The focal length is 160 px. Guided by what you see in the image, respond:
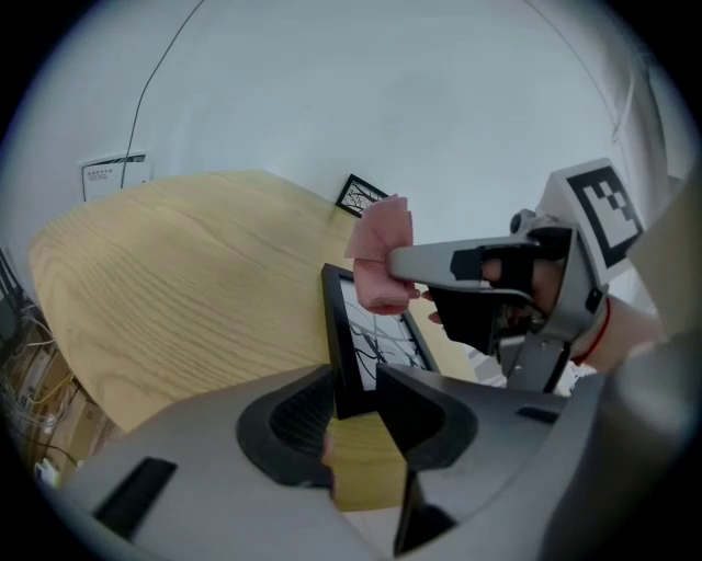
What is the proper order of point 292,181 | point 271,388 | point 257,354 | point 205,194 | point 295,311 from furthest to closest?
point 292,181 > point 205,194 > point 295,311 > point 257,354 > point 271,388

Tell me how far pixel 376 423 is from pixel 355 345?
0.199 feet

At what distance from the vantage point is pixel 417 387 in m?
0.062

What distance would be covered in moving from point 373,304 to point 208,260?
151 mm

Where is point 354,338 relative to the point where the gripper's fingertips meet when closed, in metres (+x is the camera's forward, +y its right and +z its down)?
(0.025, -0.005, -0.005)

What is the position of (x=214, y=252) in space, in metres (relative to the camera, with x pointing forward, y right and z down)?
(0.131, -0.132, -0.027)

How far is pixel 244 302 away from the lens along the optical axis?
0.115 metres

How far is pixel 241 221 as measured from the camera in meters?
0.189

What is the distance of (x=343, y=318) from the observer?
0.470ft

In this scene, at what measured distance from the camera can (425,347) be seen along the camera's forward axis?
0.164 m

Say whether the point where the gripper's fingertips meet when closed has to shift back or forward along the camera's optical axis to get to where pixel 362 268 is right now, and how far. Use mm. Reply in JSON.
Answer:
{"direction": "forward", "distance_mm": 32}

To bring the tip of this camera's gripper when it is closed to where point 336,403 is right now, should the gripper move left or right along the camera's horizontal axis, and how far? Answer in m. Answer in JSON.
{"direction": "left", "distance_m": 0.018}

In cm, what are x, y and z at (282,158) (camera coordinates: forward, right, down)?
(43.1, -21.8, -38.7)

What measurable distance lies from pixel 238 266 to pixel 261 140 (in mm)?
539

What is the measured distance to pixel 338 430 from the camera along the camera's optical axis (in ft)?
0.268

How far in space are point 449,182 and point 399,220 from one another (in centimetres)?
47.7

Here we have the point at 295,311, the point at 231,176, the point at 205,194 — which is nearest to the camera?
the point at 295,311

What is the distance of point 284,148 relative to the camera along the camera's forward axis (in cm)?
41.4

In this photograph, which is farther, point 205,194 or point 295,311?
point 205,194

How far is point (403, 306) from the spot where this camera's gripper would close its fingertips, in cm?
5.0

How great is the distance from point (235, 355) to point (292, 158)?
0.563m

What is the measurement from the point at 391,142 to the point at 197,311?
56.4 centimetres

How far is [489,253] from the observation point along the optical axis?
0.079m

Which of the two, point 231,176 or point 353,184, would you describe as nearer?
point 231,176

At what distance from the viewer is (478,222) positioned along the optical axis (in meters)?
0.485

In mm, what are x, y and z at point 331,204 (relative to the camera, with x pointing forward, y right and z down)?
(480, -61, -234)

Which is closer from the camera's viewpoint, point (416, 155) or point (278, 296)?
point (278, 296)
